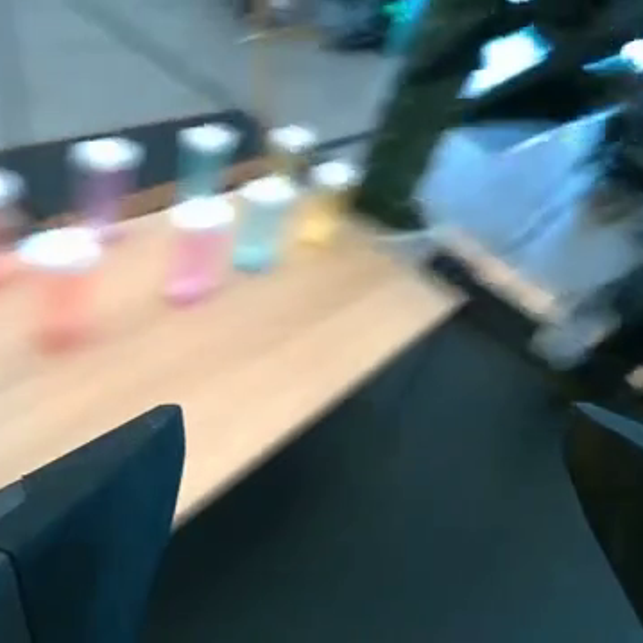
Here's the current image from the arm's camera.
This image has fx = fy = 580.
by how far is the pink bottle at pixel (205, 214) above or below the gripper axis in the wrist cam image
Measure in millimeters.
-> up 3 mm
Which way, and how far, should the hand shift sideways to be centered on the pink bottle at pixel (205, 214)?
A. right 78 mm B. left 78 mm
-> B.
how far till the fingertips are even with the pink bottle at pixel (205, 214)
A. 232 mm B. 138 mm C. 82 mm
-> A.
